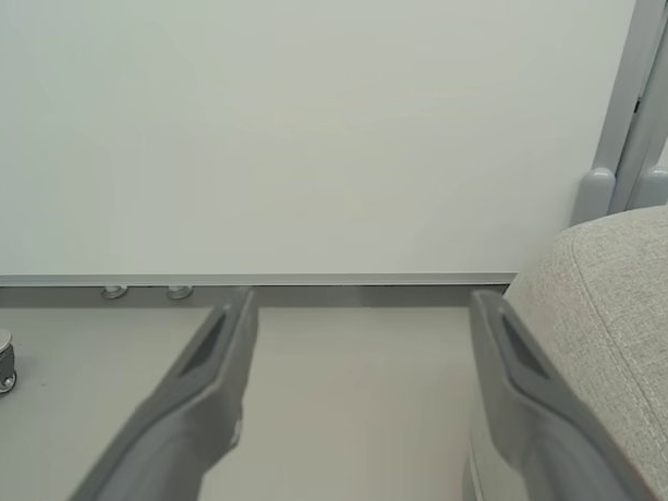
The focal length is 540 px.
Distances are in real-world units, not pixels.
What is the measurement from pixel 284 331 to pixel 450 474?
11.79 inches

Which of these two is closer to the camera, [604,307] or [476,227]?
[604,307]

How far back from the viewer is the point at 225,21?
548 mm

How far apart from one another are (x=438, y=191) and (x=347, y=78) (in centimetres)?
17.8

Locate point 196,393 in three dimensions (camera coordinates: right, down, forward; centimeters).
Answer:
(-2.1, 2.2, 8.3)

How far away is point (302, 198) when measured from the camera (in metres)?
0.670

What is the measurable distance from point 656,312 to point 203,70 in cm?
48.7

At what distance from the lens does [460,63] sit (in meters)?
0.565

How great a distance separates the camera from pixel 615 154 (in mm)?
620

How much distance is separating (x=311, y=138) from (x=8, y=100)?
34.5 cm

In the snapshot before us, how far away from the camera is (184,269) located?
74.5 cm

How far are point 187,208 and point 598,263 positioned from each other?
1.639 ft

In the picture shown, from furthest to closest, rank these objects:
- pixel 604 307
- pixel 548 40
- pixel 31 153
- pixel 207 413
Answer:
pixel 31 153
pixel 548 40
pixel 604 307
pixel 207 413

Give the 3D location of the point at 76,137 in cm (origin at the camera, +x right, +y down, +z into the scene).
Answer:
(-30.2, -13.2, 63.2)

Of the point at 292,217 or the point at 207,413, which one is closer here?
the point at 207,413

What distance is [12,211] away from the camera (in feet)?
2.292

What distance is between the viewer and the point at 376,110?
599 millimetres

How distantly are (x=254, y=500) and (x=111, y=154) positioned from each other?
0.429m

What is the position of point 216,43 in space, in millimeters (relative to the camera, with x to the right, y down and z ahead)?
(-122, -216, 561)

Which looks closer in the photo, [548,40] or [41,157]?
[548,40]

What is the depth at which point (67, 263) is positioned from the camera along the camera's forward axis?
2.446ft

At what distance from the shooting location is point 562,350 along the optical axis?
12.38 inches

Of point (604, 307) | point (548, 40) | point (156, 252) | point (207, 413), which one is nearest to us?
point (207, 413)
